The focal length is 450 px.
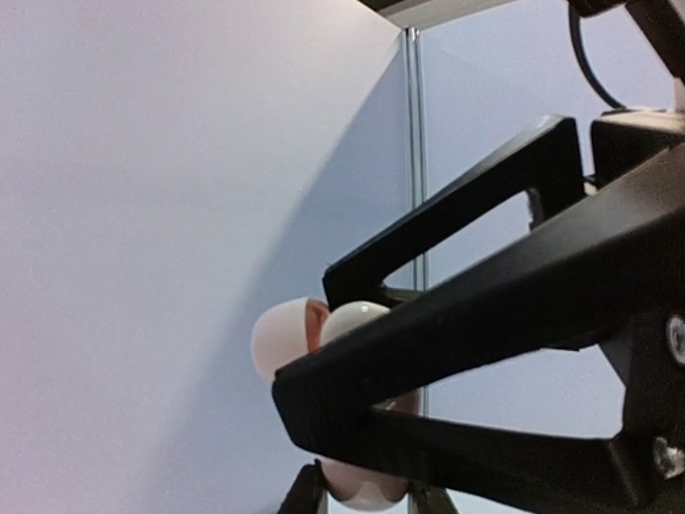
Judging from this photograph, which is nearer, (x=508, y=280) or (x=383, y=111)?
(x=508, y=280)

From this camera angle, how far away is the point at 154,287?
20.73 inches

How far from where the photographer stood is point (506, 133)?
31.82 inches

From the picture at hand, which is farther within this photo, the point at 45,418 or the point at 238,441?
the point at 238,441

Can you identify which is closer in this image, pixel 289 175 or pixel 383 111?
pixel 289 175

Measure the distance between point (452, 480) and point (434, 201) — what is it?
0.067m

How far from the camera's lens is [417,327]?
6.1 centimetres

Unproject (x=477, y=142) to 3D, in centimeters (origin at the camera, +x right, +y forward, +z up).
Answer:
(27.1, 85.3, 23.0)

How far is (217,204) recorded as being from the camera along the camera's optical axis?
1.959 ft

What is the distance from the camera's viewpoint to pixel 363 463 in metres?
0.074

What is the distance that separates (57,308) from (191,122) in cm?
29.2

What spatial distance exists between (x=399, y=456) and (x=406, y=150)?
3.011 feet

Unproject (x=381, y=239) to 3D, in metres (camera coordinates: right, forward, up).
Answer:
(0.010, 0.112, 0.004)

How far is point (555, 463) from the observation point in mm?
64

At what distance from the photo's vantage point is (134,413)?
0.496m

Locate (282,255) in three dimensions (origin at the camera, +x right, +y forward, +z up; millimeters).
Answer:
(-92, 682, 2)

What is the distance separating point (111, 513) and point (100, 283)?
11.51 inches

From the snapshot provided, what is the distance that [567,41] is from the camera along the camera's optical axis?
71.1 cm

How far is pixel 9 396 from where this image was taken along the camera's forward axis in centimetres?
38.3

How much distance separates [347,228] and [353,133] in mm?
178

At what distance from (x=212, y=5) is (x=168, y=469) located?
652 mm

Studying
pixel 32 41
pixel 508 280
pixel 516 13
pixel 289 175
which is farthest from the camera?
pixel 516 13

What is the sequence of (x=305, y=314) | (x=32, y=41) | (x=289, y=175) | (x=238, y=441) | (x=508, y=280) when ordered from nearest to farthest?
(x=508, y=280), (x=305, y=314), (x=32, y=41), (x=238, y=441), (x=289, y=175)
